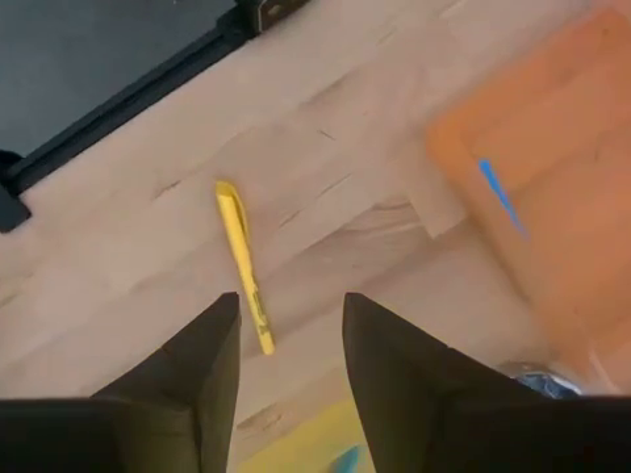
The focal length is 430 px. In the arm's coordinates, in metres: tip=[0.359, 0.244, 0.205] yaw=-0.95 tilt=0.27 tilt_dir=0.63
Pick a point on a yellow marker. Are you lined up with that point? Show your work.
Yellow marker: at (246, 267)
Where the gripper would land: (268, 238)
Error right in the picture ≈ -0.017 m
Error up in the picture ≈ -0.021 m
Picture right, in the arm's axes = (cos(yaw), sin(yaw)) = (cos(-0.95), sin(-0.95)) = (0.582, -0.813)
Picture up, in the arm's axes = (-sin(yaw), cos(yaw)) = (0.813, 0.582)
Move = error right × picture right + error up × picture up = -0.017 × (0.582, -0.813) + (-0.021) × (0.813, 0.582) = (-0.027, 0.002) m
Goal = tip + move = (0.359, 0.244) + (-0.027, 0.002) = (0.332, 0.246) m
Distance to move = √((-0.027)² + 0.002²) = 0.027 m
Lined up (within 0.02 m)? 0.027 ≥ 0.02, so no
